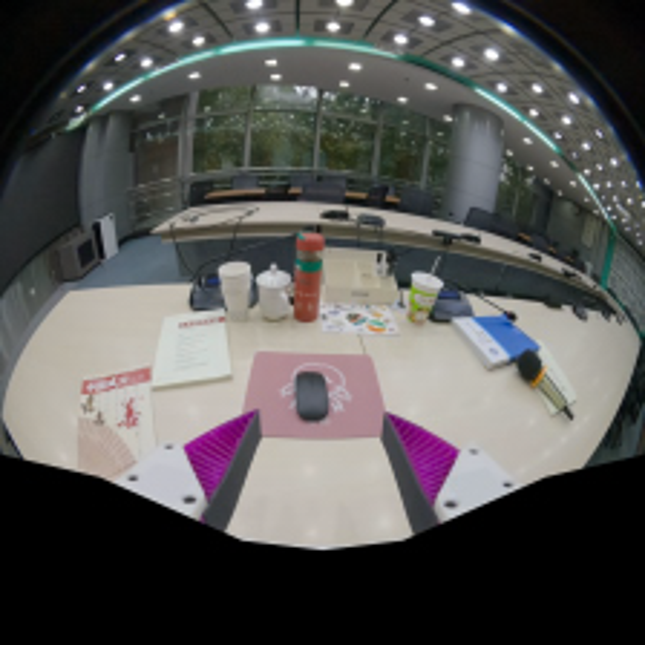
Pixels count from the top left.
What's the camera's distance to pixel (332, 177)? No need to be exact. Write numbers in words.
four hundred forty-one centimetres
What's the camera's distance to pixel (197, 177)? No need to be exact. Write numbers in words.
three hundred ninety-seven centimetres
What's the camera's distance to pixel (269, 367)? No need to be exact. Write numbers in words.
fifty-one centimetres
